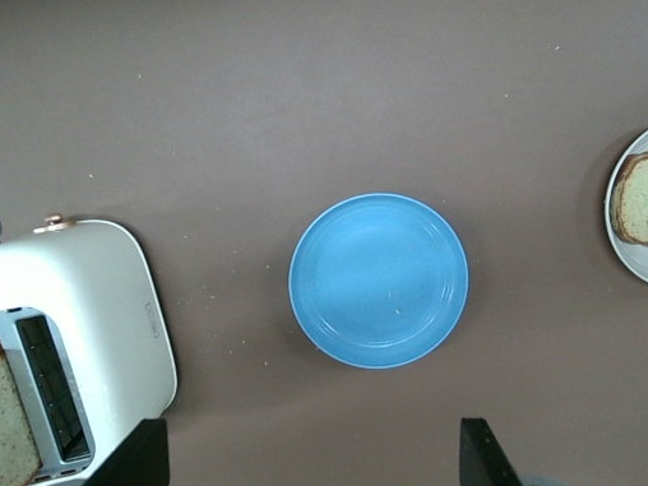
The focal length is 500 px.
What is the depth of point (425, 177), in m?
0.553
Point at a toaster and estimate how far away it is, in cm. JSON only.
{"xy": [64, 292], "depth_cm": 39.6}
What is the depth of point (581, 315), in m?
0.585
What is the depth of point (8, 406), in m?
0.394
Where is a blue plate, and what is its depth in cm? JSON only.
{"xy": [378, 271], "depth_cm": 55.9}
